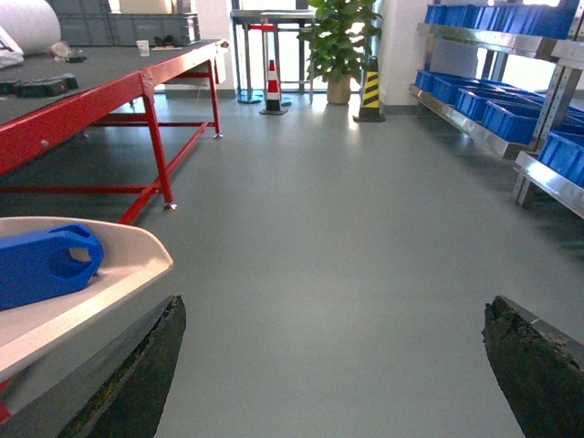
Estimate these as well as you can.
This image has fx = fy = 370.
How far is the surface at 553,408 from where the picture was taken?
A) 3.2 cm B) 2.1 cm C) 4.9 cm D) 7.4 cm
D
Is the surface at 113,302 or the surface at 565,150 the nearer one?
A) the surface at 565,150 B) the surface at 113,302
B
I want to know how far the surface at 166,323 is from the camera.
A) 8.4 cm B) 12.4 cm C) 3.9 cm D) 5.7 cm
A
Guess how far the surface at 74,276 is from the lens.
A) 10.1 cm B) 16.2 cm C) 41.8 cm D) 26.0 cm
D
